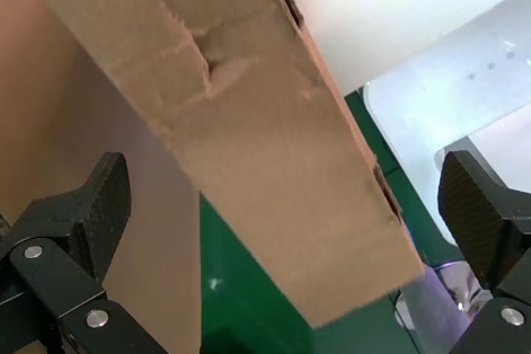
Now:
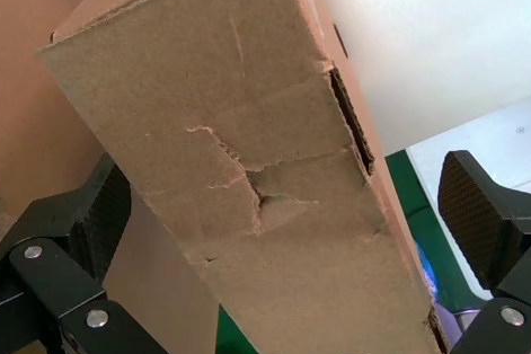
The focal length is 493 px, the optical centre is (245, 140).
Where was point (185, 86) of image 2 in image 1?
out of view
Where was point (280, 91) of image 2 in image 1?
out of view
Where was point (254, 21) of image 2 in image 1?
out of view
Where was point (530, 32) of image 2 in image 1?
out of view
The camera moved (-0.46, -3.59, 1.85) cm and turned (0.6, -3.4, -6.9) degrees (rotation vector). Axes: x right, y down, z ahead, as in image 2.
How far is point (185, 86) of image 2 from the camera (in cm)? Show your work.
In image 1: out of view, so can't triangulate
Estimated depth: about 10.6 cm
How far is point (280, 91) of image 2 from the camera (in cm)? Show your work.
In image 1: out of view, so can't triangulate
Estimated depth: about 10.6 cm
